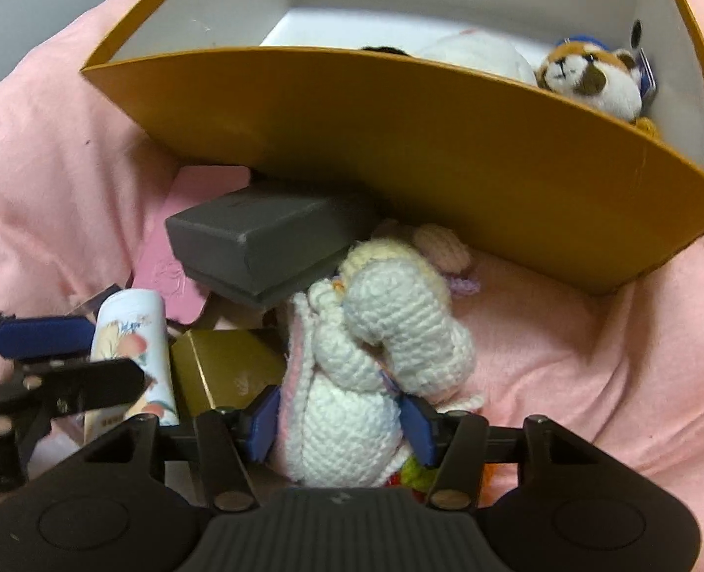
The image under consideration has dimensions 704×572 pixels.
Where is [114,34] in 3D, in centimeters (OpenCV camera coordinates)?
(-14.4, -15.9, 15.2)

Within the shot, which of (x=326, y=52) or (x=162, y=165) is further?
(x=162, y=165)

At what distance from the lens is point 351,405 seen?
0.12 meters

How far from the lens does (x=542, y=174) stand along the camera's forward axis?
107 millimetres

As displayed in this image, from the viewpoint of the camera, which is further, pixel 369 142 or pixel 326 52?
pixel 369 142

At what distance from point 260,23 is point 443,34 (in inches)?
6.17

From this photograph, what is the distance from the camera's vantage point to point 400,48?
0.23m

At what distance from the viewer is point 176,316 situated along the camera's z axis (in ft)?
0.66

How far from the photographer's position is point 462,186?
0.14 meters

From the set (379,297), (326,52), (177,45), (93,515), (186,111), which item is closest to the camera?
(93,515)

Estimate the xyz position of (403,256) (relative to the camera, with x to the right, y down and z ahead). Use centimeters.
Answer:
(2.0, -1.2, 14.1)

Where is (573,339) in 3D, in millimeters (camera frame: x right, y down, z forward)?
(107, 25, 153)

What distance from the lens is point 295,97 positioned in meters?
0.13

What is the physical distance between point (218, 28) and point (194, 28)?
24 millimetres

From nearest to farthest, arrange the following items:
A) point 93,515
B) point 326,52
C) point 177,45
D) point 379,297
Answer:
point 93,515
point 326,52
point 379,297
point 177,45

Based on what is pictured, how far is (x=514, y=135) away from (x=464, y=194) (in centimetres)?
4.8

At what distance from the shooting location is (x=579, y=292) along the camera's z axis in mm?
161

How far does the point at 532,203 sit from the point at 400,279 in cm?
5.9

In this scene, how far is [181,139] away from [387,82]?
16.5 centimetres

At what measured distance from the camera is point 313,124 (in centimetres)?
14.2

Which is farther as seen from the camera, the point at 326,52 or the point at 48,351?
the point at 48,351

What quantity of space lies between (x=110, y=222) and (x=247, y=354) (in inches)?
5.49

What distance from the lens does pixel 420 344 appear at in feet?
0.41
